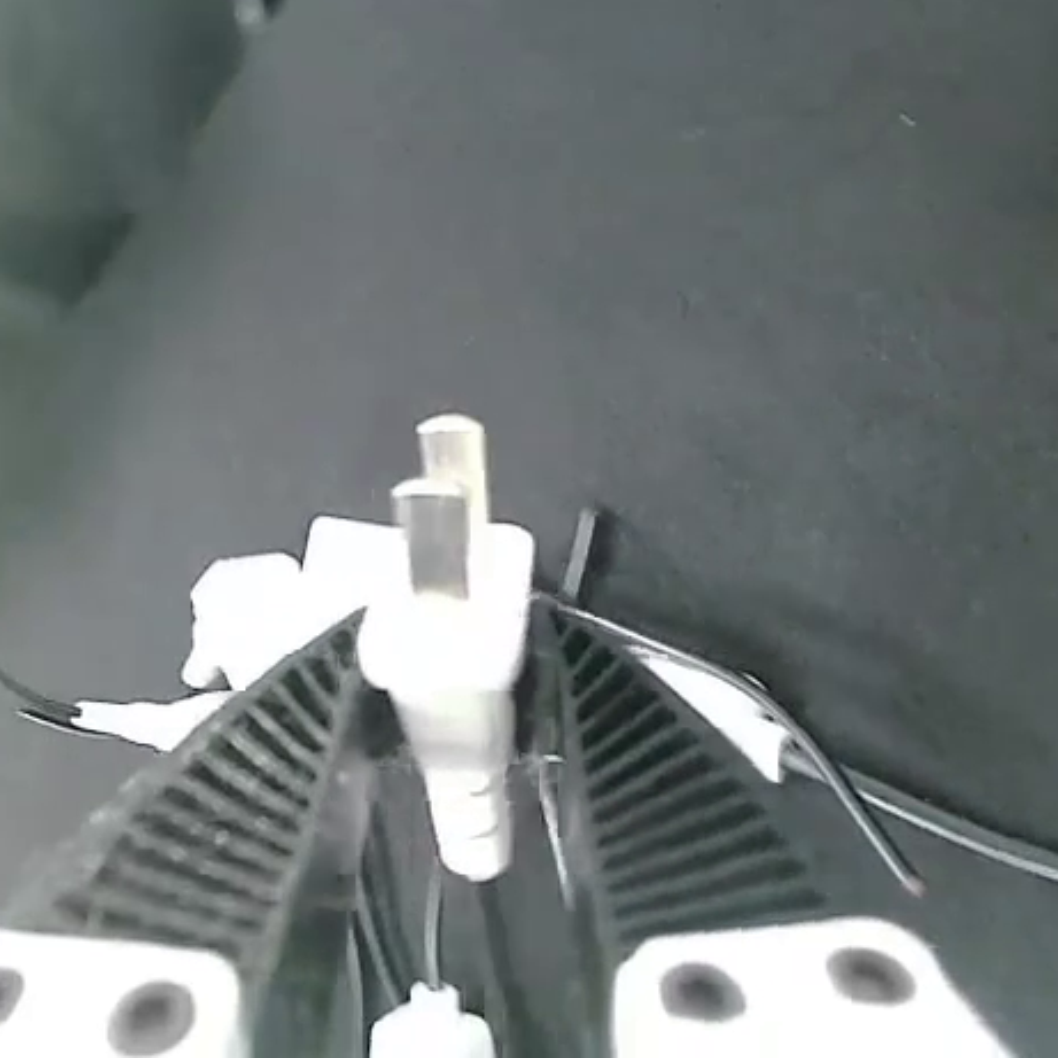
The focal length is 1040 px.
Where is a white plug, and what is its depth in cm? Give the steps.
Position in the image: (441, 639)
Opposite edges: (359, 639), (523, 652)
Span in the image = sqrt((523 - 359)^2 + (652 - 639)^2) = 165 px
Actual span ≈ 1.8 cm
Depth = focal length * actual span / span in the image = 1040 * 1.8 / 165 = 11.3 cm
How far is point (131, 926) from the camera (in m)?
0.082
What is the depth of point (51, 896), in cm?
8.4
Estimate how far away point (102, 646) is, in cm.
43.6
